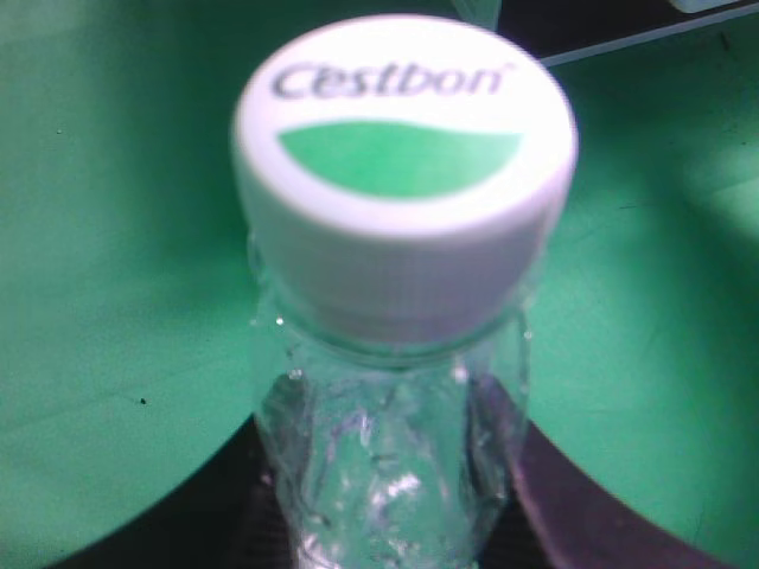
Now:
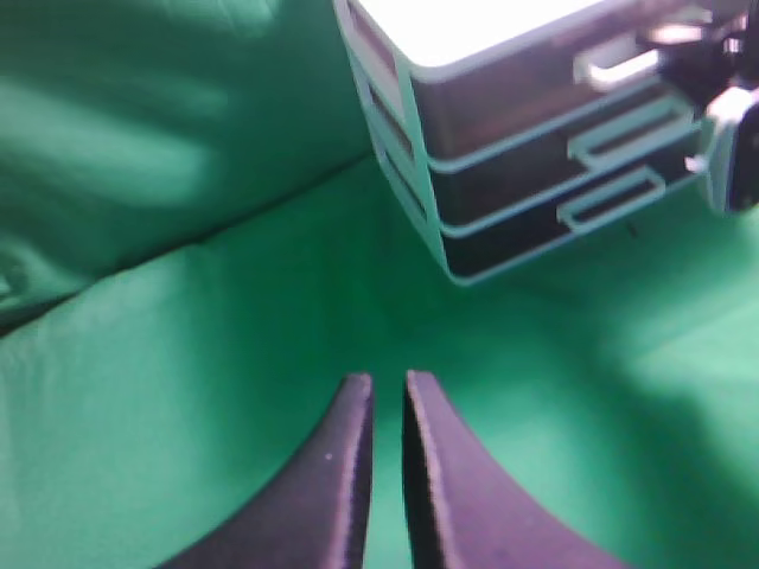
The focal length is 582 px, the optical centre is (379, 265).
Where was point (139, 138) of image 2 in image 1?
out of view
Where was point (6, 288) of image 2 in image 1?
out of view
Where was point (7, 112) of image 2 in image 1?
out of view
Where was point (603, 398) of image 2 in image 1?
[674, 227]
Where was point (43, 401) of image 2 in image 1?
out of view
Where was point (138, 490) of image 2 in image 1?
[18, 257]
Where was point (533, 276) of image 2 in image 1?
[596, 76]
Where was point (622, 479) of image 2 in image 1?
[691, 322]
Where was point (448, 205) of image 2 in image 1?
out of view
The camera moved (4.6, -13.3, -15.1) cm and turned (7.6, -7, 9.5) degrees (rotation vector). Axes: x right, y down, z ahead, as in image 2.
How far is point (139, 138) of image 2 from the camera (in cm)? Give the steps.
In image 1: out of view, so can't triangulate
Depth: about 60.9 cm
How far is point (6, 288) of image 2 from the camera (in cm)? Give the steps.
In image 1: out of view, so can't triangulate
Depth: about 65.7 cm
